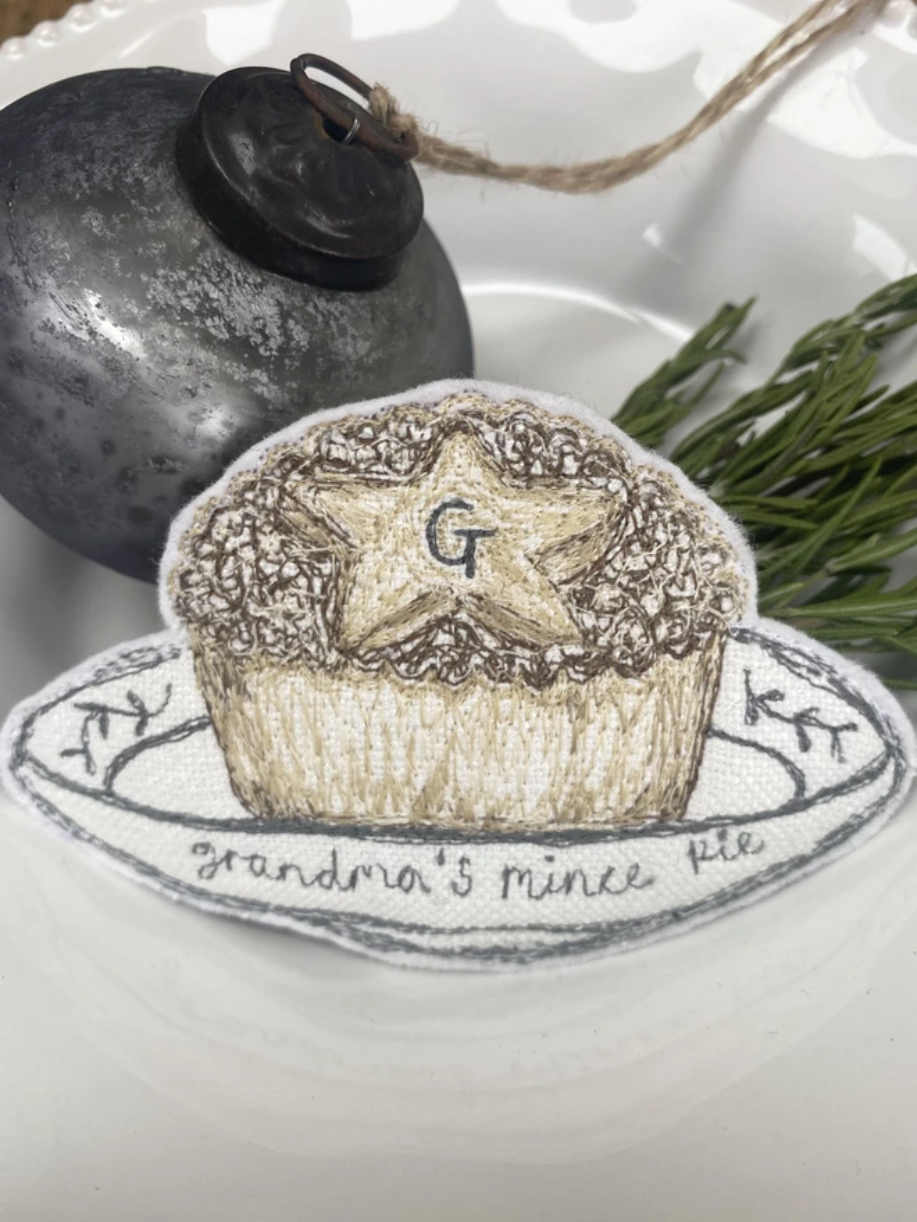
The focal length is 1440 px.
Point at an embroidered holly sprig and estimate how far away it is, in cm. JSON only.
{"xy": [795, 718], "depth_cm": 16.3}
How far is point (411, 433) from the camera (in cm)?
16.0
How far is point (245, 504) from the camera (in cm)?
16.1
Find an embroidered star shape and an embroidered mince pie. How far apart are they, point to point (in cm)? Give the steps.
Embroidered star shape: at (460, 547), depth ~ 16.0 cm
Embroidered mince pie: at (457, 622), depth ~ 16.2 cm
Gap across the image ~ 0.8 cm
Depth gap = 16.2 - 16.0 = 0.2 cm
Straight-line distance = sqrt(gap across the image**2 + depth gap**2) = sqrt(0.8**2 + 0.2**2) = 0.8 cm
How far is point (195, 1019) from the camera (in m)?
0.166
